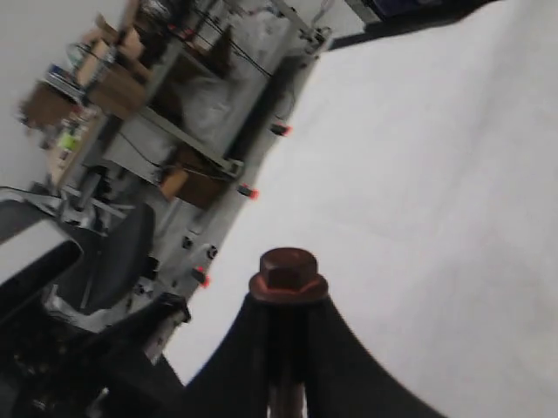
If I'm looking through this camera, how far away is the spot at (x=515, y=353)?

approximately 323 millimeters

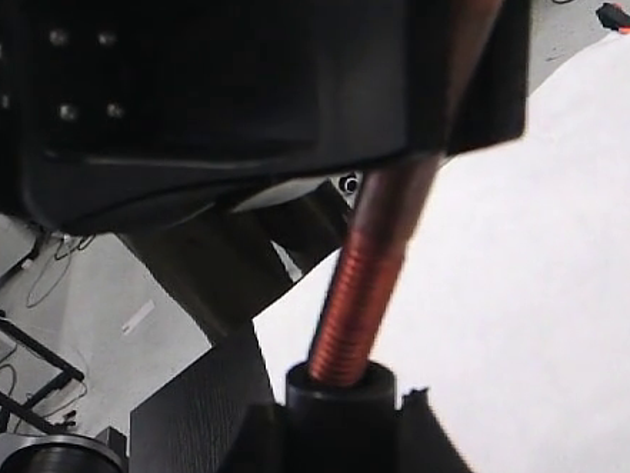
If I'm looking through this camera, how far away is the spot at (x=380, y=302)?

approximately 99 millimeters

